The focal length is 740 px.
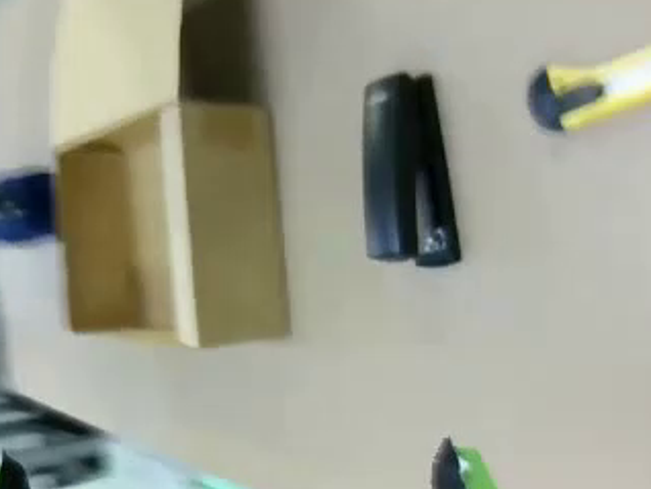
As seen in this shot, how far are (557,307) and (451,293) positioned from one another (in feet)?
0.253

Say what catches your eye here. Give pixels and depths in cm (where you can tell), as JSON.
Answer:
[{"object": "stapler", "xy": [408, 172], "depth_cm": 44.1}, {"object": "box", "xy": [166, 199]}]

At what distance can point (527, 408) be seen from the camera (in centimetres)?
42.7

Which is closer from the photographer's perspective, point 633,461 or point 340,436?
point 633,461

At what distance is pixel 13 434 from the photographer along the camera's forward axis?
2526 millimetres

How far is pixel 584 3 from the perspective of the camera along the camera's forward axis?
38.2 centimetres

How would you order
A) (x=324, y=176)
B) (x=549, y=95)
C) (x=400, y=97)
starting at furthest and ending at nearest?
(x=324, y=176) → (x=400, y=97) → (x=549, y=95)

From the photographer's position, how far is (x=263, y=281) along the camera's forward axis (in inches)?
22.41

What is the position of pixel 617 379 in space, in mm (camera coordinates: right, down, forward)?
(161, 72, 383)

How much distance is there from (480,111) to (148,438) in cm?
52.7

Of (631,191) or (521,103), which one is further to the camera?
(521,103)

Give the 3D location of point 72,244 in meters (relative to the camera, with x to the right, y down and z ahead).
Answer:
(-0.246, 0.000, 0.700)

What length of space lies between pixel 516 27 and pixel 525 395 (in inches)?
8.44

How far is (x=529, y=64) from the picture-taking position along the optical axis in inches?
16.24

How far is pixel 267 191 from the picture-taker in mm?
575

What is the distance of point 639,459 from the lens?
0.373 m

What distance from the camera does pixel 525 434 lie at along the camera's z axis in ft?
1.404

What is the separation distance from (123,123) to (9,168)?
52.3 cm
